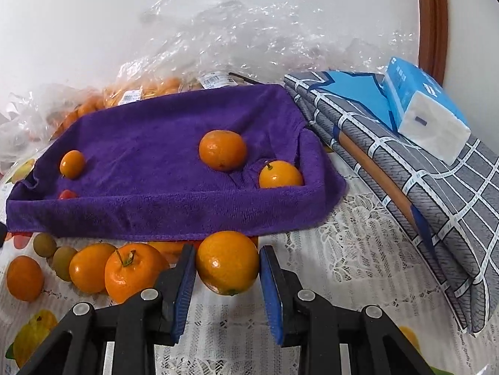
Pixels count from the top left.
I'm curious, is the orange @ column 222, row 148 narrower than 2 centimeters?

nope

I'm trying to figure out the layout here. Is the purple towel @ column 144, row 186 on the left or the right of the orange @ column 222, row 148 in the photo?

left

